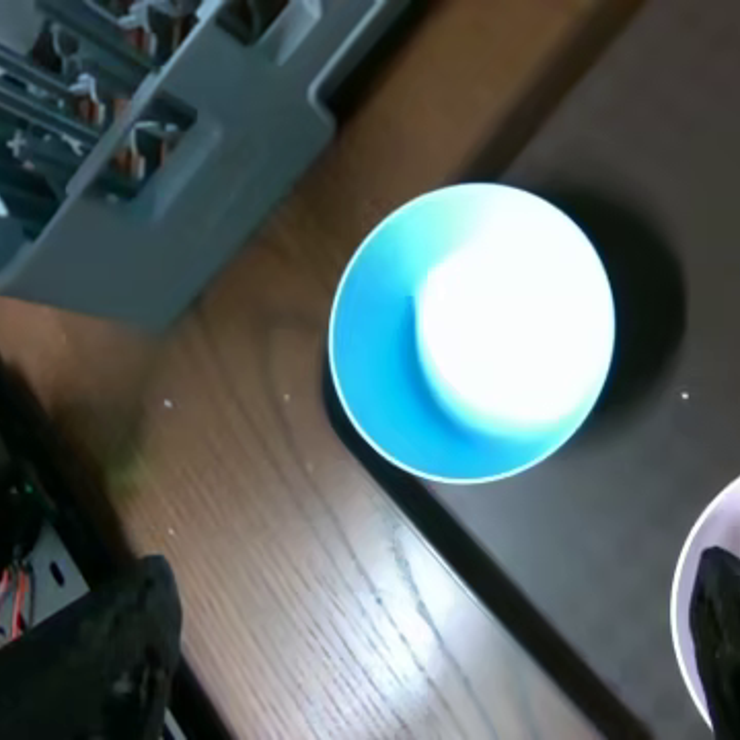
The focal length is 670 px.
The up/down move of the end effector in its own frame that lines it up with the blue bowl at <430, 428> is 7.8 centimetres down.
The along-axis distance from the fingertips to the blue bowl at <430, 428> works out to 18.9 centimetres.
